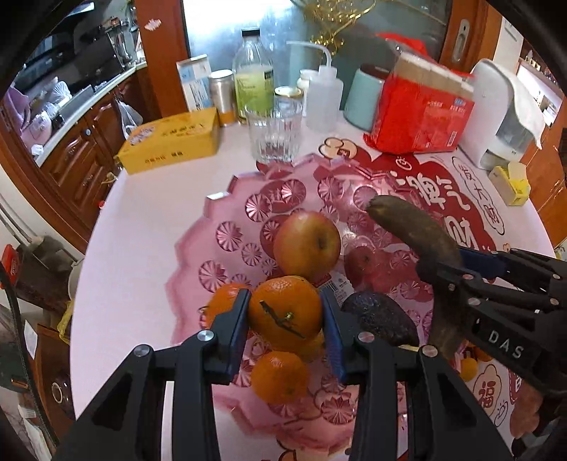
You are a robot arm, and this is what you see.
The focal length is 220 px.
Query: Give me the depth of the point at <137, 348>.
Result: That's 0.064 m.
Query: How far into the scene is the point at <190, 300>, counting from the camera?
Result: The point at <190, 300> sits about 0.156 m away.
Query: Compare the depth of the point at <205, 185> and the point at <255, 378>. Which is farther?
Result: That's the point at <205, 185>.
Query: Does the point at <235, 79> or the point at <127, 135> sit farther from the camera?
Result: The point at <127, 135>, I'd say.
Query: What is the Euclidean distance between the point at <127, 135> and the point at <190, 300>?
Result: That's roughly 1.502 m.
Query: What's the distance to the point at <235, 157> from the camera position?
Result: I'd estimate 0.331 m.
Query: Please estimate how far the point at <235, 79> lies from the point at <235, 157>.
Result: They're about 0.145 m apart.
